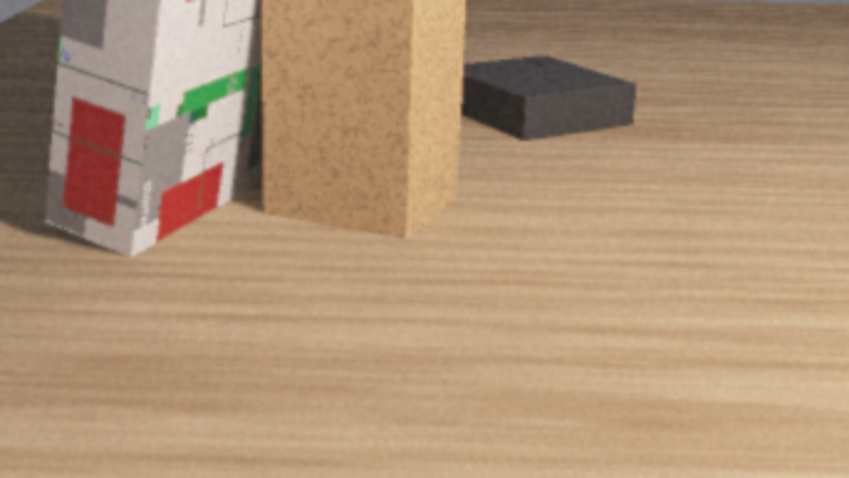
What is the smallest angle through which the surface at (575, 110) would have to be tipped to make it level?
about 90°
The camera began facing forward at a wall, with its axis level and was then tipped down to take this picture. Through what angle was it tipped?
about 22°
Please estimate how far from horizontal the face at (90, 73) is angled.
about 90°
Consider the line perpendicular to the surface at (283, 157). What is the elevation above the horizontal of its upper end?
about 0°
